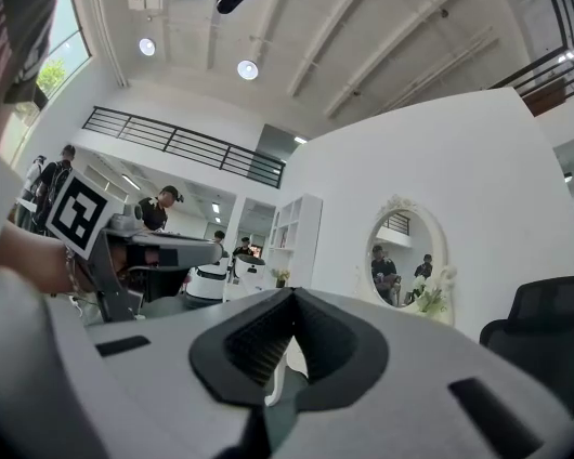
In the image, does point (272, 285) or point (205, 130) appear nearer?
point (272, 285)

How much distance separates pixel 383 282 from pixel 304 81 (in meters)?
5.290

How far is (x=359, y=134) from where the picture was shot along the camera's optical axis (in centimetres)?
146.8

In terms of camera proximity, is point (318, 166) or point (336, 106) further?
point (336, 106)

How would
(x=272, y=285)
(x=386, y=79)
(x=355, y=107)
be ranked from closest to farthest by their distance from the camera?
(x=272, y=285), (x=386, y=79), (x=355, y=107)

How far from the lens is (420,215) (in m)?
0.724

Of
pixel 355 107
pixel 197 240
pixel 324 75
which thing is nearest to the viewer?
pixel 197 240

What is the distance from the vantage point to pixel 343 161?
1640 millimetres

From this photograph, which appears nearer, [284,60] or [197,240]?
[197,240]

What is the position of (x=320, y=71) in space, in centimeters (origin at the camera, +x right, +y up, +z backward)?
(87.7, 423.3, -318.4)

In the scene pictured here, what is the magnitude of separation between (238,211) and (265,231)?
1895 millimetres

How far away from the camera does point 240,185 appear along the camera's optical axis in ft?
12.840

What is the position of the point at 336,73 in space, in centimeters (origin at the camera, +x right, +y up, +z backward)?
(130.7, 414.1, -309.2)

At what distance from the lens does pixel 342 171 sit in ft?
5.302

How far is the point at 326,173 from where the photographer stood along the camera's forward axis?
1.957 m

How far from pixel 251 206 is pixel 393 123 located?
387.9 cm

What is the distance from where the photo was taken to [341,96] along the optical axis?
3604 mm

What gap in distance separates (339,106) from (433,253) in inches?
203.83

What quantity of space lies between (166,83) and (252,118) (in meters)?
3.309

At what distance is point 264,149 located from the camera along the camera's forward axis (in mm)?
4506

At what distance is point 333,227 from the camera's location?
1.567m

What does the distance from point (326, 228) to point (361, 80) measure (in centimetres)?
427.8

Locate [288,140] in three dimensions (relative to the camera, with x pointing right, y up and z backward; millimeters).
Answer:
(40, 2887, -4802)
